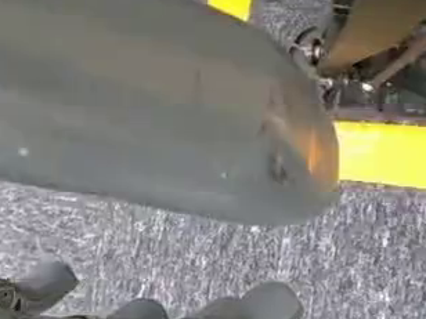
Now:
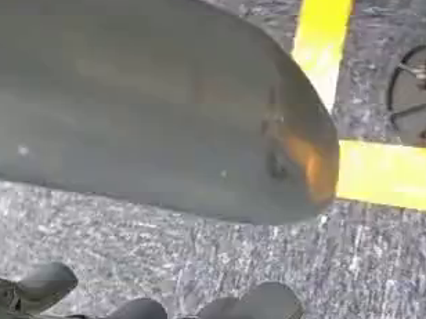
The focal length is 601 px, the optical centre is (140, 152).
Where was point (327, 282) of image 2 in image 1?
[231, 244]
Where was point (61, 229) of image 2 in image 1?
out of view
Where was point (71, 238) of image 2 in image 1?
out of view
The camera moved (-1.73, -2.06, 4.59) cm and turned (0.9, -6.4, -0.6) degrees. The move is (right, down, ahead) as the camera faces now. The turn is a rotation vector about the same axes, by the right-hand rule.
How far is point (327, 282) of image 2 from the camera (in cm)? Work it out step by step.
Match in image 1: (231, 244)
Lens distortion: small
With the camera's turn undone = (231, 244) rotated by (-0.9, 6.4, 0.6) degrees = (300, 257)
Disparity in x = 300 - 327 = -27 px
Pixels from centre = 300 - 140 = 160 px
Depth = (focal length * move right - pixels from centre * move ahead) / disparity = (601 * (-1.73) - 160 * 4.59) / (-27) = (-1039.73 - 734.4) / (-27) = -1774.13 / (-27) = 65.7 cm
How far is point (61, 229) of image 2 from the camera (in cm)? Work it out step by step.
Match in image 1: out of view, so can't triangulate
Depth ≈ 95.3 cm
